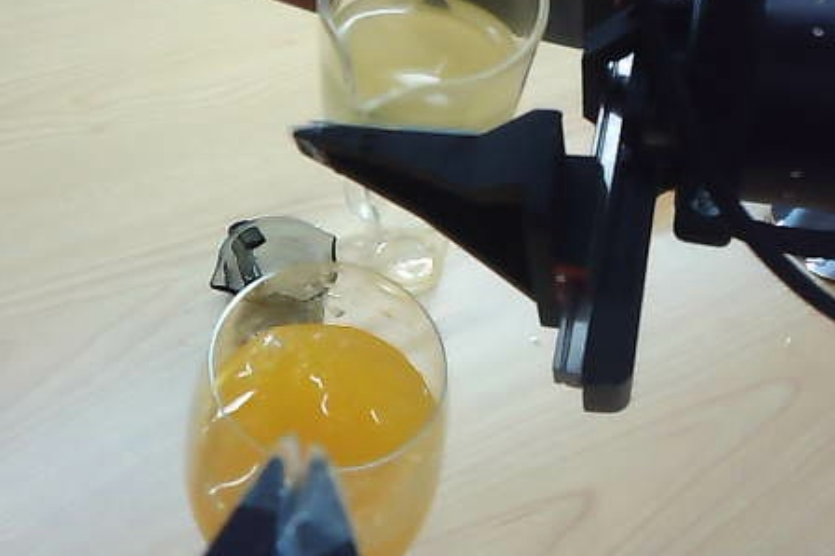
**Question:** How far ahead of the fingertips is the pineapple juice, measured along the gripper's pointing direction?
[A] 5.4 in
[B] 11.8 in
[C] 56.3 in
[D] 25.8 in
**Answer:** [A]

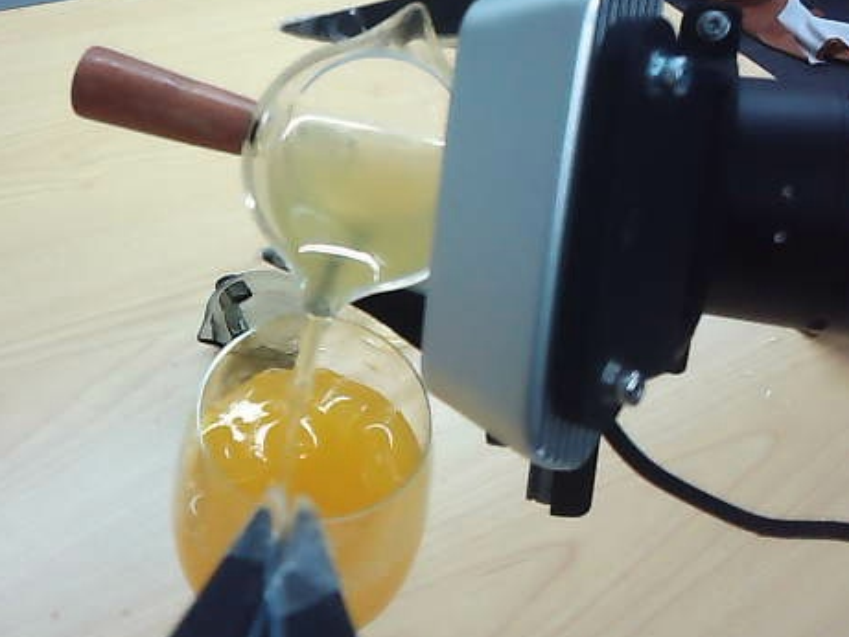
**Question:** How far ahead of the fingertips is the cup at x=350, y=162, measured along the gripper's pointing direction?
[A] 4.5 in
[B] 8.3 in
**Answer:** [A]

